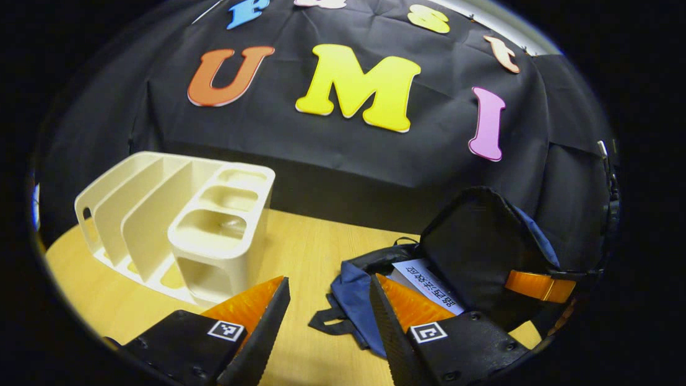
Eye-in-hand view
Prompt: Estimate the camera's range to the cream bookshelf at [184, 234]. (Unit: inches) Format: JSON
Response: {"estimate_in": 6.5}

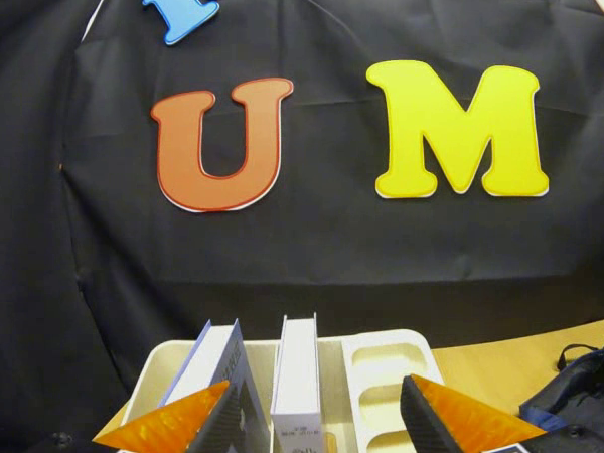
Prompt: Estimate the camera's range to the cream bookshelf at [385, 407]. (Unit: inches) Format: JSON
Response: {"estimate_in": 10.2}

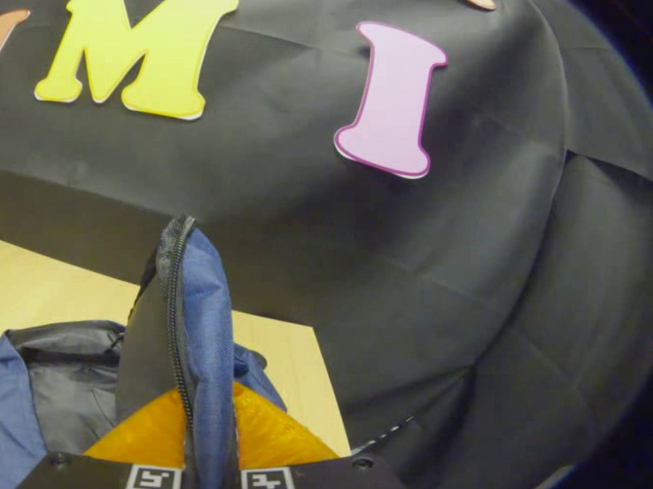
Prompt: Estimate the camera's range to the schoolbag at [50, 398]. (Unit: inches) Format: JSON
Response: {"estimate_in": 8.2}

